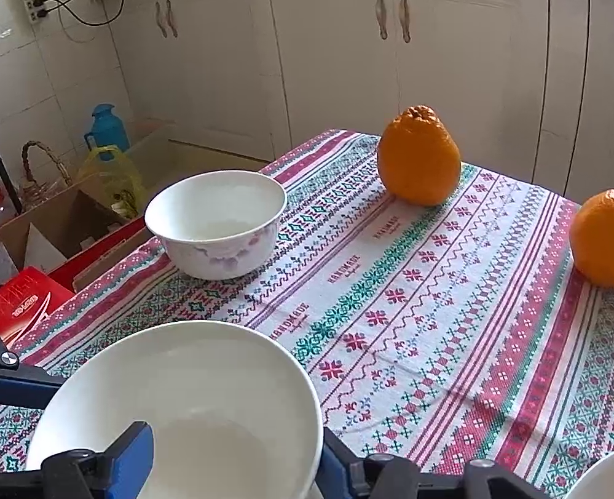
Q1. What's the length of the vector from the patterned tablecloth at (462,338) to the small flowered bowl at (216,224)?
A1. 0.226 m.

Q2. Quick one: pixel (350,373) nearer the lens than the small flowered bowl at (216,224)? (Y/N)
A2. Y.

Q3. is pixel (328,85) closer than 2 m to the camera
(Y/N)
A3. Y.

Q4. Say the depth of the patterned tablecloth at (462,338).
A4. 0.306 m.

